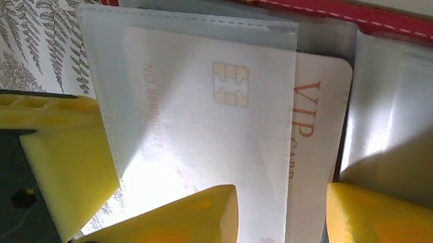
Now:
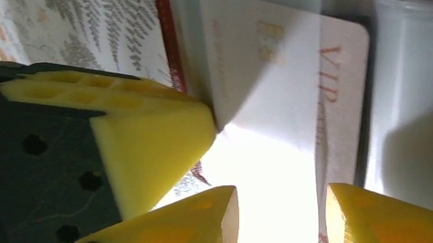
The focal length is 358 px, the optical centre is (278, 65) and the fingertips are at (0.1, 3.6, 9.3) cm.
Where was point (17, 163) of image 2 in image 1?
out of view
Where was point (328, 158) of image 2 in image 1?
[296, 190]
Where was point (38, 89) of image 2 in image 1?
out of view
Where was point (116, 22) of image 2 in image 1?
[59, 42]
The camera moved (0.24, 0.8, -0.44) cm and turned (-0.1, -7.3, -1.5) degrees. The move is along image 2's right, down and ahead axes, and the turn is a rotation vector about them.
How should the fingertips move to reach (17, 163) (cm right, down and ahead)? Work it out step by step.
Match in image 1: out of view, so can't triangulate
Estimated depth ≈ 9.4 cm
Right of the camera = (x - centre x) · depth / focal length = (17 - 278) · 9.4 / 358 = -6.9 cm
Down from the camera = (y - centre y) · depth / focal length = (163 - 65) · 9.4 / 358 = 2.6 cm
Offset = (right, down, depth) - fingertips = (-6.9, 2.6, 9.4) - (0.1, 3.6, 9.3) = (-7.0, -1.0, 0.1) cm
Between the fingers? no
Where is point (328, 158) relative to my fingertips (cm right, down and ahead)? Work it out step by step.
Match in image 1: (296, 190)
Lens distortion: small
With the camera's turn undone = (296, 190) rotated by (0.1, 7.3, 1.5) degrees = (339, 192)
Disparity in y = 192 - 158 = 34 px
Pixels from centre = 192 - 65 = 127 px
Depth = (focal length · move down - pixels from centre · move ahead) / disparity = (358 · 0.8 - 127 · (-0.44)) / 34 = (286.4 - (-55.88)) / 34 = 342.28 / 34 = 10.1 cm
Right of the camera = (x - centre x) · depth / focal length = (328 - 278) · 10.1 / 358 = 1.4 cm
Down from the camera = (y - centre y) · depth / focal length = (158 - 65) · 10.1 / 358 = 2.6 cm
Offset = (right, down, depth) - fingertips = (1.4, 2.6, 10.1) - (0.1, 3.6, 9.3) = (1.3, -1.0, 0.8) cm
Between the fingers? maybe
